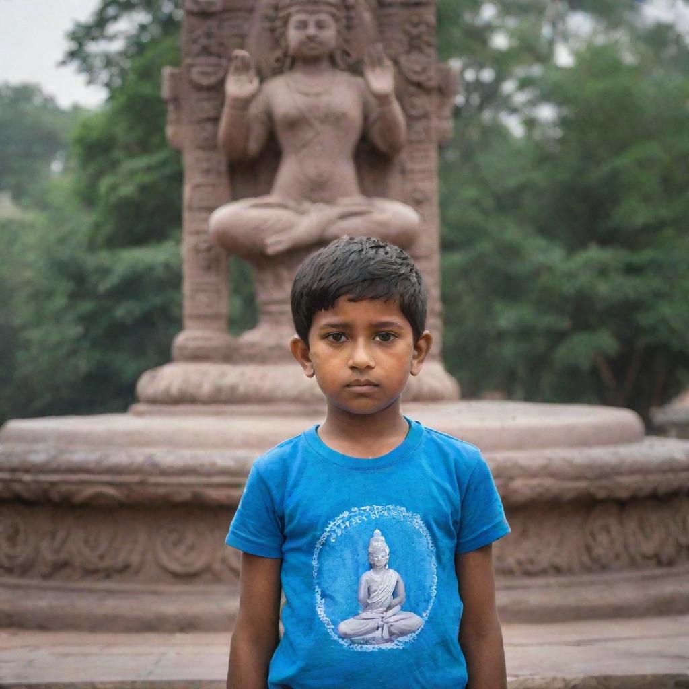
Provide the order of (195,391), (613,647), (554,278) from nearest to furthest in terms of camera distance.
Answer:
(613,647) < (195,391) < (554,278)

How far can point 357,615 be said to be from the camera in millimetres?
1940

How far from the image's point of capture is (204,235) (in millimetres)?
6195

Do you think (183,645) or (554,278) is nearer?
(183,645)

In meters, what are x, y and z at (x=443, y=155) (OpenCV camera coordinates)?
(1.92, -3.66, 20.94)

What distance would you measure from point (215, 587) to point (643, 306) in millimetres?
15090

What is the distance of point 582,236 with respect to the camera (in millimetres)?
20172

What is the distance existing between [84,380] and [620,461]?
656 inches

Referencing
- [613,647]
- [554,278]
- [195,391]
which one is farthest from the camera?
[554,278]

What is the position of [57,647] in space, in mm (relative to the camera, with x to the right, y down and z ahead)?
(-1029, 1087, 3891)

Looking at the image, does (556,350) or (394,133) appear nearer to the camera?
(394,133)

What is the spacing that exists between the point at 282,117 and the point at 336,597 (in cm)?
419

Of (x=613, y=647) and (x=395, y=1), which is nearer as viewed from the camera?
(x=613, y=647)

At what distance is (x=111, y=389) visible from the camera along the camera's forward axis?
1964 cm

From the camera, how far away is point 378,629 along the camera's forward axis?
1938 millimetres

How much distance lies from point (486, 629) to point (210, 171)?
4.52 meters

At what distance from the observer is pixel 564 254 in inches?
722

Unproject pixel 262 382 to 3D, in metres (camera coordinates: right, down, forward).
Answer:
(-0.40, 0.18, 5.24)

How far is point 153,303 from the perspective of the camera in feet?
59.4

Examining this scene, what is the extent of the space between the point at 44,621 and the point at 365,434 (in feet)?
8.46

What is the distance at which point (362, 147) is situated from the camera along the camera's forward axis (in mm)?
6176

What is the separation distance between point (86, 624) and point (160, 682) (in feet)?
3.00

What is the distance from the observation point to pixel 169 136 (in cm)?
628
